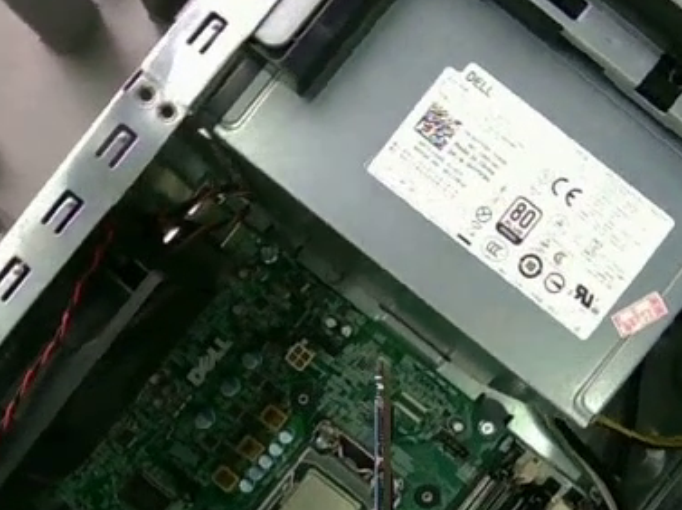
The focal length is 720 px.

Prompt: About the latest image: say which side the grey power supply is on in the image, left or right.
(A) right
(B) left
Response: A

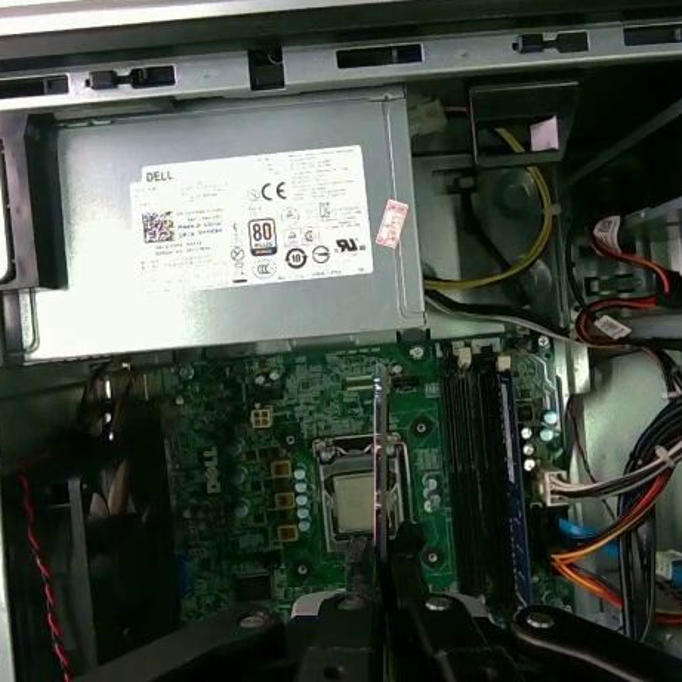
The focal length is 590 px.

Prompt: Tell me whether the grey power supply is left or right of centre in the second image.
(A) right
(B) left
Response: B

